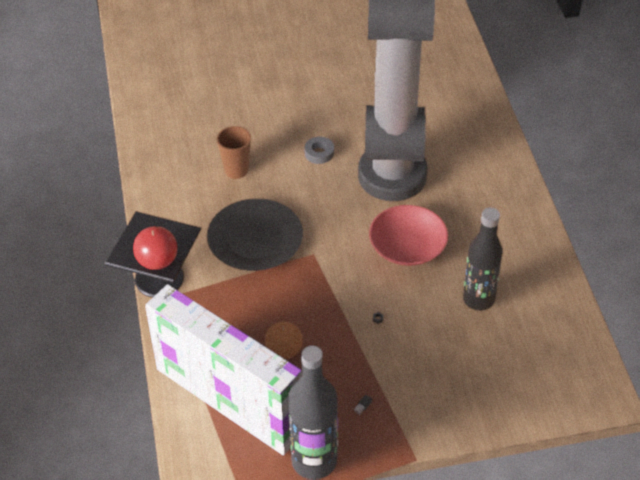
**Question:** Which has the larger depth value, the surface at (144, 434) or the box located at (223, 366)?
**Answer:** In this photo, of the surface at (144, 434) and the box located at (223, 366), the more distant one is the surface at (144, 434).

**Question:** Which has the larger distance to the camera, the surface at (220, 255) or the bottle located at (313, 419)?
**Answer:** Between the surface at (220, 255) and the bottle located at (313, 419), the one lying at greater depth is the surface at (220, 255).

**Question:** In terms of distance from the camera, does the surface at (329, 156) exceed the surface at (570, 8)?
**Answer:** Nope

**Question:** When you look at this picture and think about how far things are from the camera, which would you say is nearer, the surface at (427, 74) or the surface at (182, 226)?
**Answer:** Looking at the surface at (427, 74) and the surface at (182, 226), the camera sits closer to the surface at (182, 226).

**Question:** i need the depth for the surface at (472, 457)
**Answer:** Looking through the camera, the surface at (472, 457) is about 6.9 ft away.

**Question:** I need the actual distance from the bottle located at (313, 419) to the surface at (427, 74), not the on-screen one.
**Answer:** The 3D distance between the bottle located at (313, 419) and the surface at (427, 74) comes to 3.4 ft.

